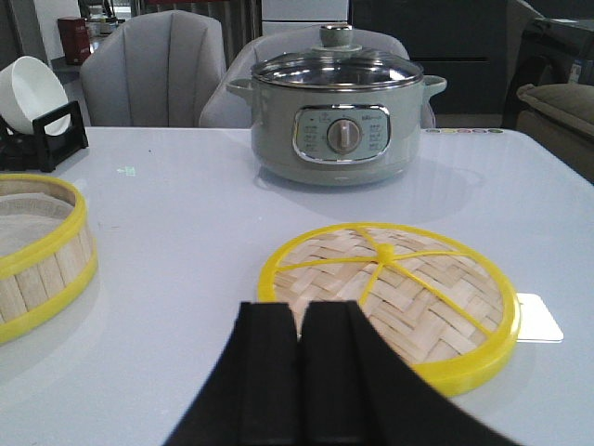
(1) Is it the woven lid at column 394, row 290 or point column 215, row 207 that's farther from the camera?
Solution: point column 215, row 207
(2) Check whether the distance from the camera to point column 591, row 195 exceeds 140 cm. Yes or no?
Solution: no
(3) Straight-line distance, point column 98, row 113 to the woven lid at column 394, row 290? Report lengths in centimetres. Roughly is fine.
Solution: about 140 cm
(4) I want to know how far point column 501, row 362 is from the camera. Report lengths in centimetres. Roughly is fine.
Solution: about 32 cm
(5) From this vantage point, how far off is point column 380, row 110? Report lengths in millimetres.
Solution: about 555 mm
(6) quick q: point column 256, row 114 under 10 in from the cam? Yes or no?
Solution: no
